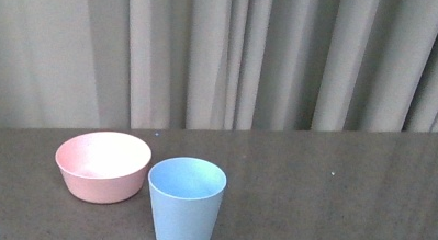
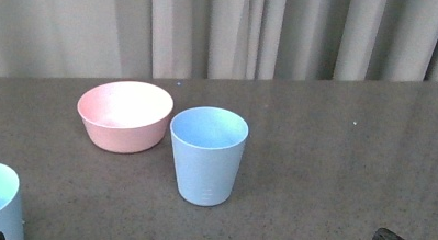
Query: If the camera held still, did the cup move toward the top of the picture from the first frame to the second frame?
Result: yes
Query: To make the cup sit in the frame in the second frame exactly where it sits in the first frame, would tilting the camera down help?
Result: no
